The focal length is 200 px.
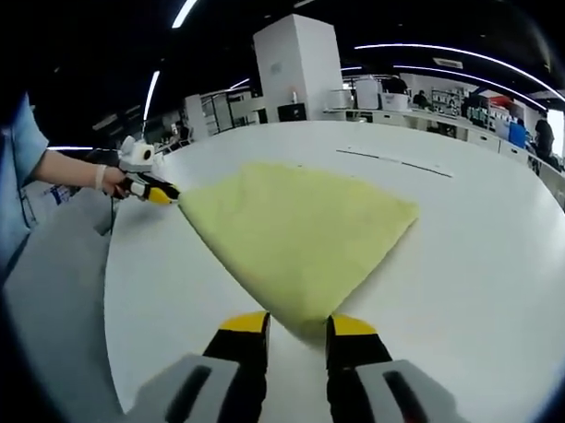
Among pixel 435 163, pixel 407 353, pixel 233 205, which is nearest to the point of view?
pixel 407 353

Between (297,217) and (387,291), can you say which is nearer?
(387,291)

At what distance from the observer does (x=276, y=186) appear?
31.2cm

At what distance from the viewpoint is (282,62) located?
2.307 meters

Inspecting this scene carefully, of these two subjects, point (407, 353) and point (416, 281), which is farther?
point (416, 281)

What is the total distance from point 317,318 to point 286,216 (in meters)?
0.137

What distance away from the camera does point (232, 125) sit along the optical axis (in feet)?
18.521

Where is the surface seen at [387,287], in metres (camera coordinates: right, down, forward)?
(0.082, 0.060, 0.128)

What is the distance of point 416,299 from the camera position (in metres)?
0.112

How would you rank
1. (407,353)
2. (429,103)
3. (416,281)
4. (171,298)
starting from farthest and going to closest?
(429,103) > (171,298) > (416,281) > (407,353)

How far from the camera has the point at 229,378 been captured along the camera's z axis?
46 millimetres

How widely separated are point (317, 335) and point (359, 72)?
659.7 centimetres

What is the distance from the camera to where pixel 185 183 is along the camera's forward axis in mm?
458

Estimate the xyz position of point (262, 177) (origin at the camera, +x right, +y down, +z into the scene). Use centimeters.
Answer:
(-3.7, -6.3, 35.8)

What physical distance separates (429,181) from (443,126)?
4.604m

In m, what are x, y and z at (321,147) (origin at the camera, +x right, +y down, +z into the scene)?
(0.107, -0.179, 0.517)

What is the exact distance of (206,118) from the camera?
5234mm

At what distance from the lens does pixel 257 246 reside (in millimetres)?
194

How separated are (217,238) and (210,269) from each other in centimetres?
4.7

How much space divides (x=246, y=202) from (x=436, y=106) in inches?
225.07

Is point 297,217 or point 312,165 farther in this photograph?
point 312,165

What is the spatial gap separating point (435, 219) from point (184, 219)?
357mm

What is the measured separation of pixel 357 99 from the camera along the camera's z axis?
1.988 meters
